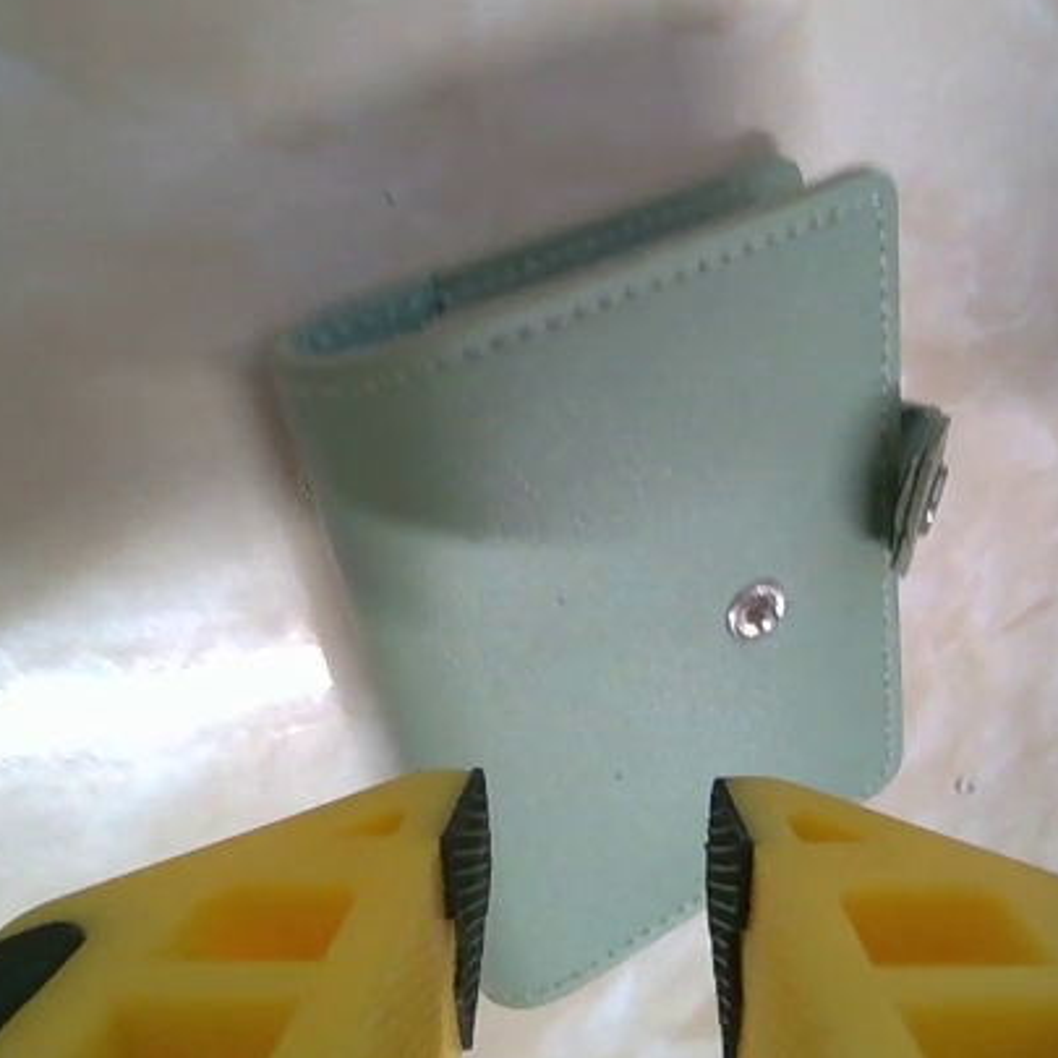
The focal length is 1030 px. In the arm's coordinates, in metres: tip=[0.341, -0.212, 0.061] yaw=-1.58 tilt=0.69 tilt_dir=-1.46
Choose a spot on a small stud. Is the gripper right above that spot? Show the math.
Small stud: at (758, 615)
Going straight down, the gripper lands at: (430, 676)
Error right in the picture ≈ 0.044 m
Error up in the picture ≈ -0.005 m (measured parallel to the ground, though from here the point appears above the landing spot)
Picture right, in the arm's axes = (cos(yaw), sin(yaw)) = (cos(-1.58), sin(-1.58)) = (-0.009, -1.000)
Picture up, in the arm's axes = (-sin(yaw), cos(yaw)) = (1.000, -0.009)
Move = error right × picture right + error up × picture up = 0.044 × (-0.009, -1.000) + (-0.005) × (1.000, -0.009) = (-0.005, -0.044) m
Goal = tip + move = (0.341, -0.212) + (-0.005, -0.044) = (0.336, -0.256) m
Length of the move = √((-0.005)² + (-0.044)²) = 0.044 m
Lined up (within 0.02 m)? 0.044 ≥ 0.02, so no
